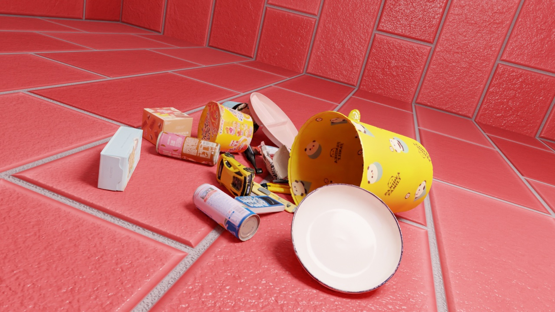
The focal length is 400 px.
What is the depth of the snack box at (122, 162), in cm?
82.6
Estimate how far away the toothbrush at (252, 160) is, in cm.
106.7
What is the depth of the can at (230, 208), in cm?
73.5
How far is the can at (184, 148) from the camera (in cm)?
97.3
